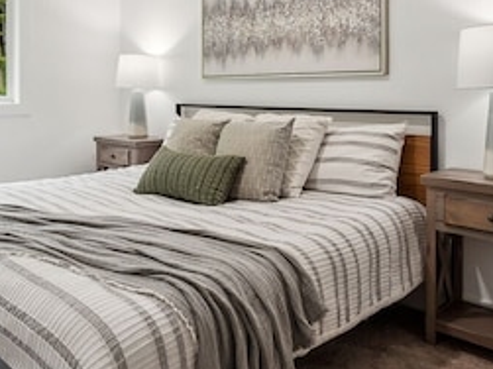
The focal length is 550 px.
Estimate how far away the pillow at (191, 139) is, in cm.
305.9
